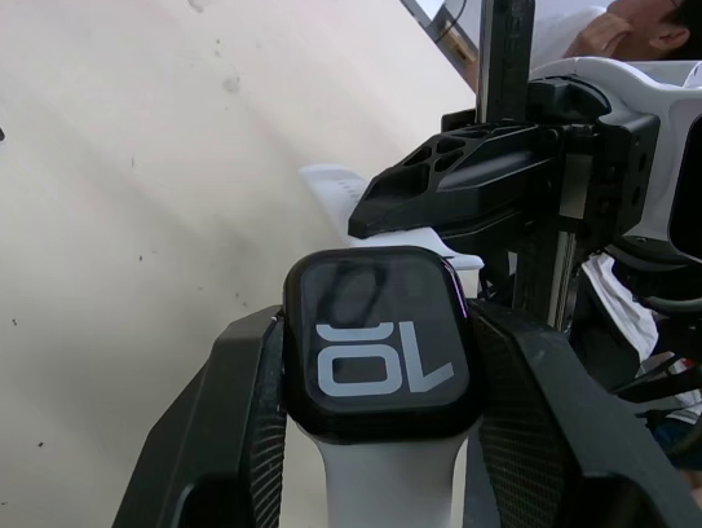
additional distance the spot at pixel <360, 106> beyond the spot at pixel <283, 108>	8.1 cm.
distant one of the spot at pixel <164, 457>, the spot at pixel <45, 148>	The spot at pixel <45, 148>.
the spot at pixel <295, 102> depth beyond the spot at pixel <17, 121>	14.3 cm.
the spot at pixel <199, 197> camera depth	21.7 cm.
